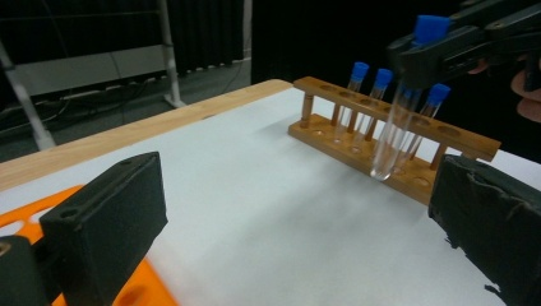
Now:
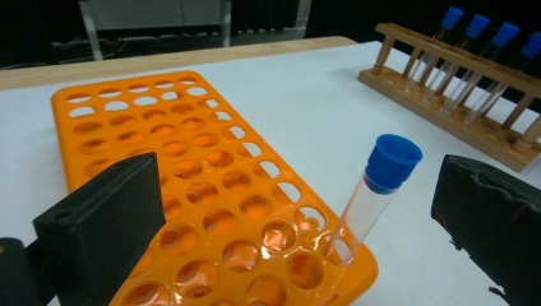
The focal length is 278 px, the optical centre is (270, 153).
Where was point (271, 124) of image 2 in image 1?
[192, 216]
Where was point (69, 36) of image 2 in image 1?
[4, 104]
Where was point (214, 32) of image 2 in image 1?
[163, 76]
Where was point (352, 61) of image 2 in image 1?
[282, 113]
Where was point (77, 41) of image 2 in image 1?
[12, 108]
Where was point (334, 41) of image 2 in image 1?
[268, 87]
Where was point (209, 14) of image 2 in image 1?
[151, 62]
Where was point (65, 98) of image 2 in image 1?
out of view
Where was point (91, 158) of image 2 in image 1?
out of view
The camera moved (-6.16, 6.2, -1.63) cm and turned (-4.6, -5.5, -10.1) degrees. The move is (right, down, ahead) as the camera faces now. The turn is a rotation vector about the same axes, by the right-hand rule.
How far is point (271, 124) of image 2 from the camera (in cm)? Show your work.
In image 1: (192, 216)
Lens distortion: small
Corrected for the turn = (192, 216) rotated by (4.6, 5.5, 10.1) degrees = (213, 180)
Parallax in x = 213 − 271 = -58 px
Pixels from centre = 213 − 270 = -57 px
Depth = (focal length × move right − pixels from centre × move ahead) ÷ parallax = (278 × (-6.16) − (-57) × (-1.63)) ÷ (-58) = (-1712.48 − 92.91) ÷ (-58) = -1805.39 ÷ (-58) = 31.1 cm
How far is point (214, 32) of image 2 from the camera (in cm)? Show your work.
In image 1: (163, 76)
Lens distortion: small
Corrected for the turn = (163, 76) rotated by (4.6, 5.5, 10.1) degrees = (207, 39)
Parallax in x = 207 − 214 = -7 px, too small to triangulate
Depth ≈ 221.8 cm
